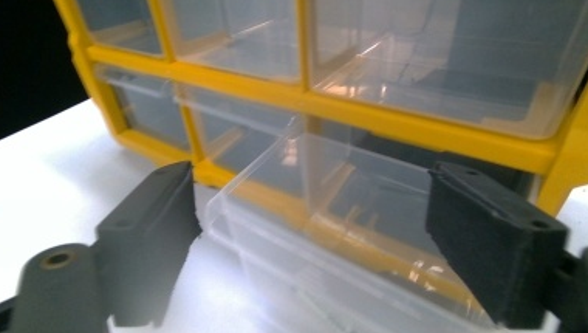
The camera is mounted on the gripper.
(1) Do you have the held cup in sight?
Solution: nope
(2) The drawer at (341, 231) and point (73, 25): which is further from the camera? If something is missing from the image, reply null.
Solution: point (73, 25)
